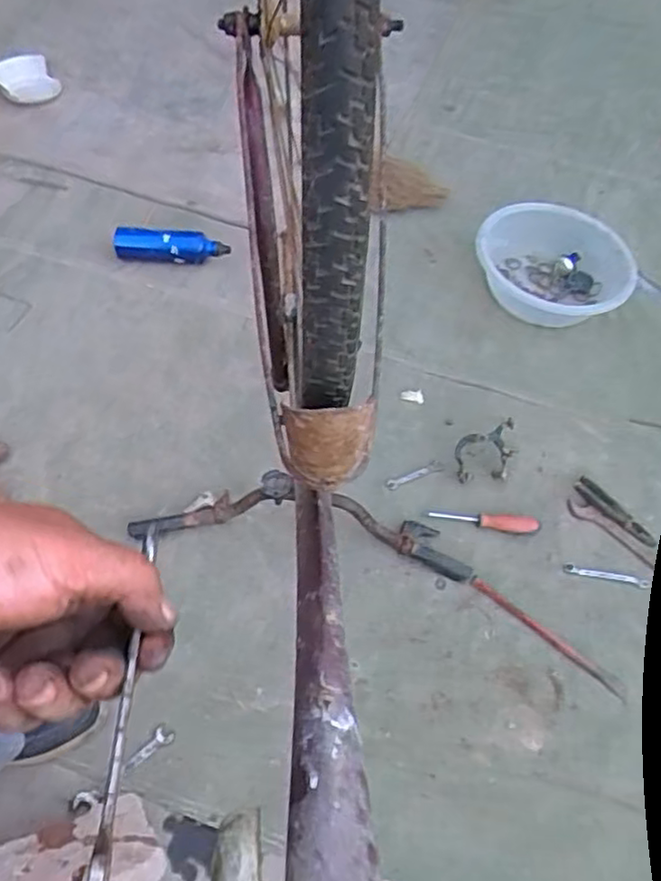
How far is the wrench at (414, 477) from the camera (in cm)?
119.9
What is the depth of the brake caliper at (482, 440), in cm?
119.5
